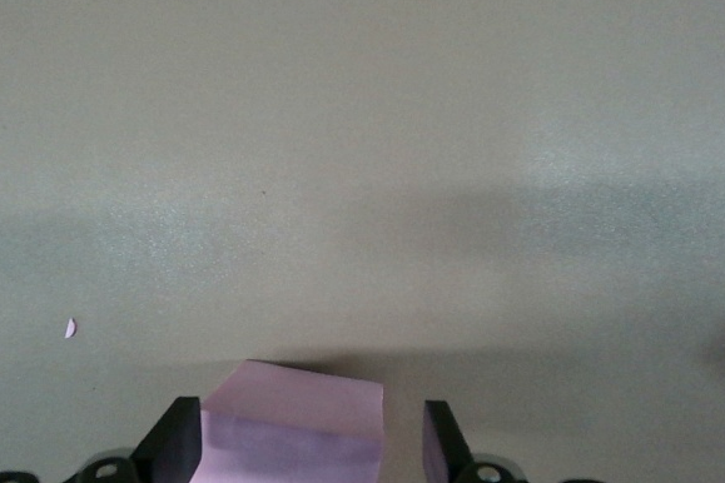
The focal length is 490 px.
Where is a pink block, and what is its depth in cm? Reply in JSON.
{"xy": [289, 458], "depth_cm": 15.5}
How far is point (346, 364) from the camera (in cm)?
21.6
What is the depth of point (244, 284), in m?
0.218
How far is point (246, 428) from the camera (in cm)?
15.6
